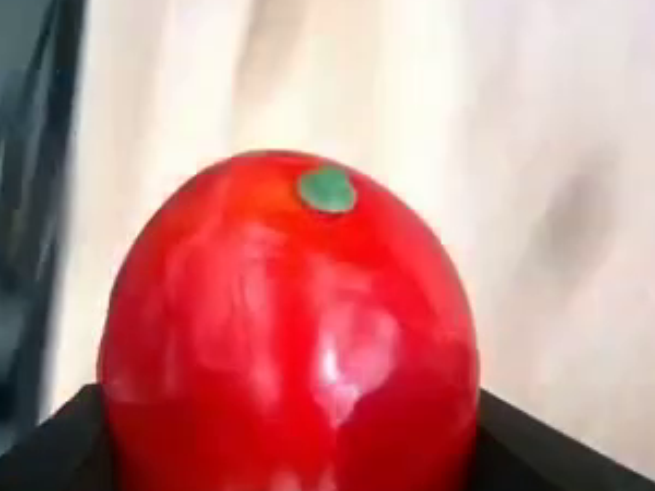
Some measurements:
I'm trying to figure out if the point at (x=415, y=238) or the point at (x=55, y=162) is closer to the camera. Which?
the point at (x=415, y=238)
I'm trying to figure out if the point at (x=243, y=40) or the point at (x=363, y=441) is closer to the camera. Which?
the point at (x=363, y=441)
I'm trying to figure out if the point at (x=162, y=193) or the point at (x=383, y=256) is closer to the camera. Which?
the point at (x=383, y=256)
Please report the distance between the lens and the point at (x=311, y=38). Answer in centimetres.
34.0 cm
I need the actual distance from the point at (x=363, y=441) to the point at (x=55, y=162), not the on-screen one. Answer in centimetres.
34.3 cm
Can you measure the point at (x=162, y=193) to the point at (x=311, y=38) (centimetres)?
10.2 cm
